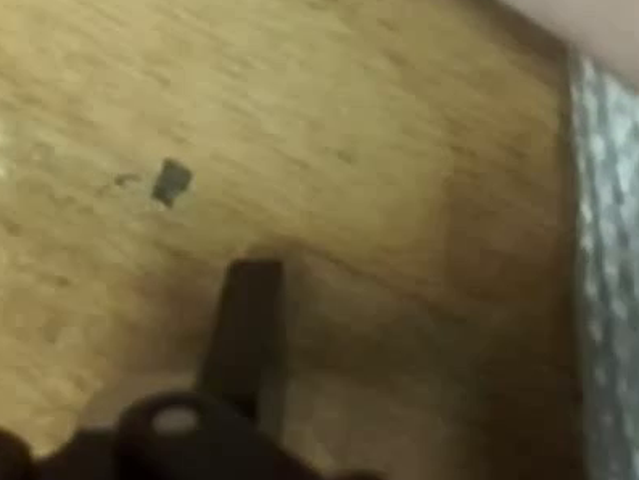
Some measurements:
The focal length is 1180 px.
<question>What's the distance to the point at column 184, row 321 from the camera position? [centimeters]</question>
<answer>16.7 cm</answer>
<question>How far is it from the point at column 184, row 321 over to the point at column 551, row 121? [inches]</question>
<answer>2.3 in</answer>
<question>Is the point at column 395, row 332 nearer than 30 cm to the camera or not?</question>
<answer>yes</answer>
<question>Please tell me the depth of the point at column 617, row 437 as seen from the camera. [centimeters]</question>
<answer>16.0 cm</answer>
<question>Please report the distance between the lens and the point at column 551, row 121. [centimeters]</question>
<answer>15.6 cm</answer>
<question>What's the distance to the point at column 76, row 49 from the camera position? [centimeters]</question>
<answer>15.9 cm</answer>
